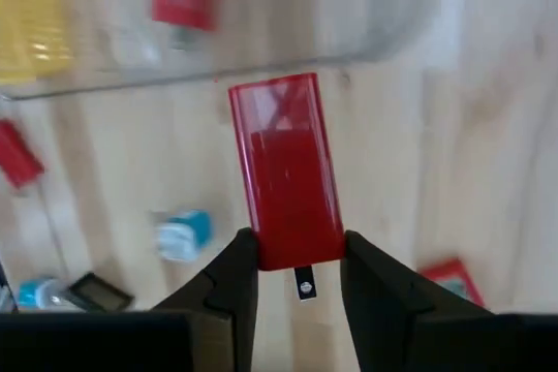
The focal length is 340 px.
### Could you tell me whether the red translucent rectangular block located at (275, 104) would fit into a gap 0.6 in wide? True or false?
False.

